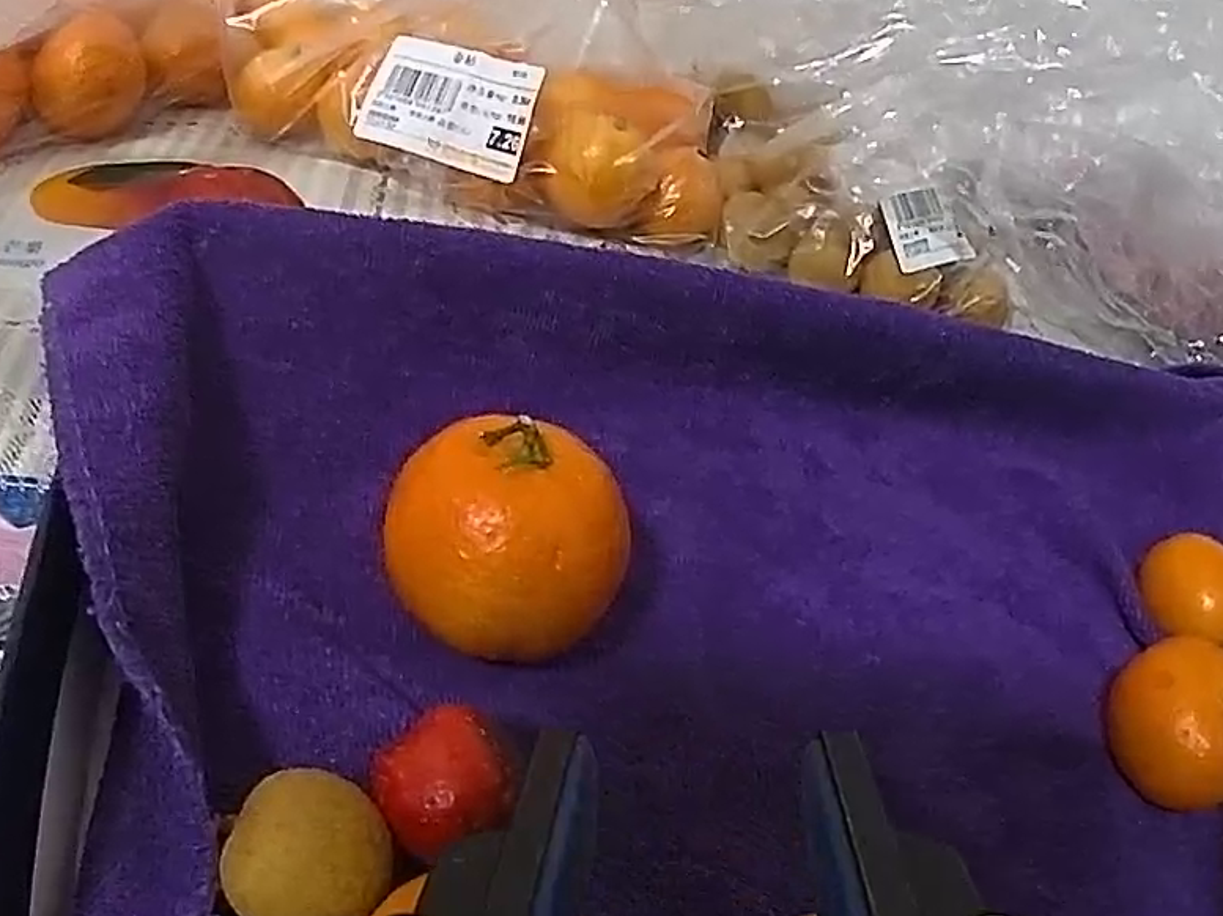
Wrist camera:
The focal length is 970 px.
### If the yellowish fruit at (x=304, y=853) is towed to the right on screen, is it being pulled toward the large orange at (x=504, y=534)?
Yes.

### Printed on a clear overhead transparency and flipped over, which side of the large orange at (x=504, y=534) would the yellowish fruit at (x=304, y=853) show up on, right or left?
Right.

